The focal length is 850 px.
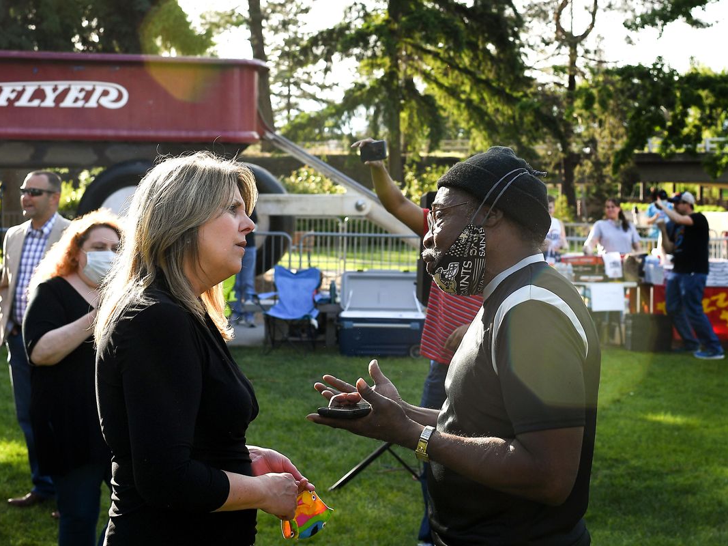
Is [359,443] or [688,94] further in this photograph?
[688,94]

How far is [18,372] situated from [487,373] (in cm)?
393

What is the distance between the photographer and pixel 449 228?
2347mm

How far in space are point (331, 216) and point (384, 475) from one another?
6.50 m

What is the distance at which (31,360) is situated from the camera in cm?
365

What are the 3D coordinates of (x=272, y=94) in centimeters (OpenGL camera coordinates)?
(-410, 800, -3798)

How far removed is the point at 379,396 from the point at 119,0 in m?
22.0

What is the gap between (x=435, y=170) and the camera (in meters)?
27.8

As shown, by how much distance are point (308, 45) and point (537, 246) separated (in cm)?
2393

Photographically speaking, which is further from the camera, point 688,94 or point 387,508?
point 688,94

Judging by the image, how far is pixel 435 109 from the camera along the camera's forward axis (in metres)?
27.1

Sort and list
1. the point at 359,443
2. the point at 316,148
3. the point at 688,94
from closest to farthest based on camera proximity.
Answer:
the point at 359,443 < the point at 688,94 < the point at 316,148

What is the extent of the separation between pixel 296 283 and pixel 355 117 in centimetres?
1674

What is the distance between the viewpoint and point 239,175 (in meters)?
2.48

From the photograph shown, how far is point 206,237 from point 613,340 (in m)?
10.3

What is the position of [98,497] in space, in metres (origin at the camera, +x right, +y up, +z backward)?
(-1.18, -1.00, -3.77)

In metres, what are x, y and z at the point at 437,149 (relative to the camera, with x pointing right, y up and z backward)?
(2.46, 4.12, -28.41)

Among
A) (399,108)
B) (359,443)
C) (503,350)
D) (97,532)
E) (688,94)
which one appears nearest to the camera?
(503,350)

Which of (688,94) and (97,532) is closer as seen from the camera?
(97,532)

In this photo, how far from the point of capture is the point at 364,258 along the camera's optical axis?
1351cm

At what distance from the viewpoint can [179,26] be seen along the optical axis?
22.6 metres

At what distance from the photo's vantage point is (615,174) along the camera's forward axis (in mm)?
20237

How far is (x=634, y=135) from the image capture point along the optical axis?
19051 mm
